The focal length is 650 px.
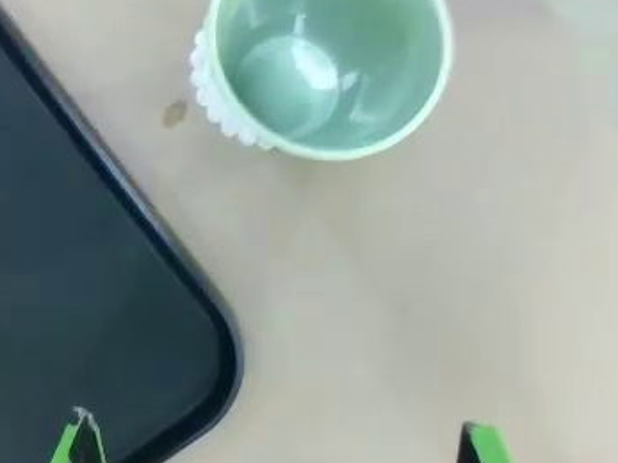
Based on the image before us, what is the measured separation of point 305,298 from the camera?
38.7 centimetres

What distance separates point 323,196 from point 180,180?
0.084 metres

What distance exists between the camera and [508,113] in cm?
39.3

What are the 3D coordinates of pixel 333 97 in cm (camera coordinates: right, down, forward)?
(1.5, -7.8, 36.9)

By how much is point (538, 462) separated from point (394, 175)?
23.1cm

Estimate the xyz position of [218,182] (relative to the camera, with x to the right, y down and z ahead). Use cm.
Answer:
(-5.2, -2.9, 37.3)

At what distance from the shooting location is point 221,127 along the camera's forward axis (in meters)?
0.369

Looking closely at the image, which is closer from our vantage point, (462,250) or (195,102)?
(195,102)

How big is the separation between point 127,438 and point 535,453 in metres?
0.280

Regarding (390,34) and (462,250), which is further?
(462,250)

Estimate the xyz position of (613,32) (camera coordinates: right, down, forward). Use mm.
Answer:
(694, -456, 1317)

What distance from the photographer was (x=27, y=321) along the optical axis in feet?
1.192

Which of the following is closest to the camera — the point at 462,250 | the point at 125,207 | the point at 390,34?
the point at 390,34

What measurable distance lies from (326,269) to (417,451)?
0.139 m

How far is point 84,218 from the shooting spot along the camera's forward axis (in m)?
0.361

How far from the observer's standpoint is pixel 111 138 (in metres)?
0.362

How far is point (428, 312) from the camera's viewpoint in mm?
399

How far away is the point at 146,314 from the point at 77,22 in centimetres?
17.9

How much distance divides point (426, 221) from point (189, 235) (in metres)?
0.143

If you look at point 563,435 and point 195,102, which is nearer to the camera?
point 195,102

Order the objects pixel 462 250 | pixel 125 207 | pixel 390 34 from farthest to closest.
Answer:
pixel 462 250, pixel 125 207, pixel 390 34

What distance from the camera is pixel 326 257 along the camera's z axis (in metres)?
0.386

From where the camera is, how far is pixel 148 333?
1.225 ft
